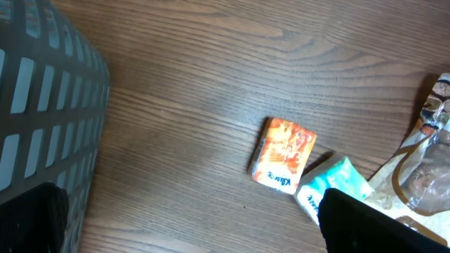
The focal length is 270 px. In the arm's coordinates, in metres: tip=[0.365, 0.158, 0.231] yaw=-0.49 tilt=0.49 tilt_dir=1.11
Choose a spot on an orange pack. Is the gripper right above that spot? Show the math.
Orange pack: at (286, 141)
Where the gripper would land: (193, 138)
Offset right in the image ≈ 0.105 m
Offset up in the image ≈ 0.001 m
Image right, in the arm's axes = (cos(yaw), sin(yaw)) = (cos(-0.49), sin(-0.49)) = (0.882, -0.471)
Image up, in the arm's axes = (-sin(yaw), cos(yaw)) = (0.471, 0.882)
Move = offset right × image right + offset up × image up = 0.105 × (0.882, -0.471) + 0.001 × (0.471, 0.882) = (0.093, -0.049) m
New position = tip + move = (0.365, 0.158) + (0.093, -0.049) = (0.458, 0.109) m
Distance to move = √(0.093² + (-0.049)²) = 0.105 m
Lined up (within 0.02 m)? 0.105 ≥ 0.02, so no
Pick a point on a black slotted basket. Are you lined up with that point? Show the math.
Black slotted basket: at (20, 99)
Where the gripper would land: (193, 138)
Offset right in the image ≈ -0.078 m
Offset up in the image ≈ 0.036 m
Image right, in the arm's axes = (cos(yaw), sin(yaw)) = (cos(-0.49), sin(-0.49)) = (0.882, -0.471)
Image up, in the arm's axes = (-sin(yaw), cos(yaw)) = (0.471, 0.882)
Move = offset right × image right + offset up × image up = -0.078 × (0.882, -0.471) + 0.036 × (0.471, 0.882) = (-0.052, 0.068) m
New position = tip + move = (0.365, 0.158) + (-0.052, 0.068) = (0.313, 0.226) m
Distance to move = √((-0.052)² + 0.068²) = 0.086 m
Lined up (within 0.02 m)? 0.086 ≥ 0.02, so no
